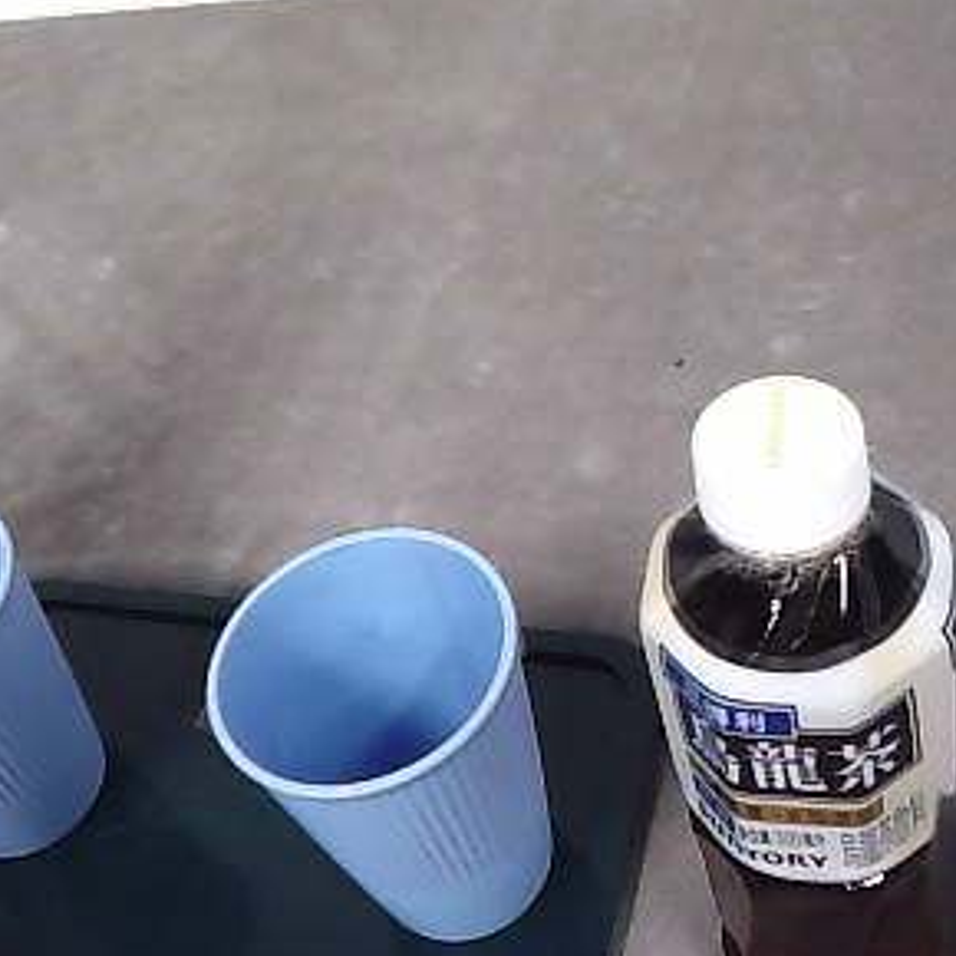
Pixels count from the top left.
For someone facing the lens head-on, which arm, right or left, would have to reach across their body to touch the bottle at (796, 611)? -> right
Before grasping, the arm should get the bottle at (796, 611) into the image centre. Should the camera yaw right or left? -> right
In image coordinates where y increases downward, which object has the smaller y value: the bottle at (796, 611) or the white cap at (779, 443)? -> the white cap
Would the dark tray at (186, 937) be cut away before the middle if you cropped the photo bit by bit from its left side? -> yes
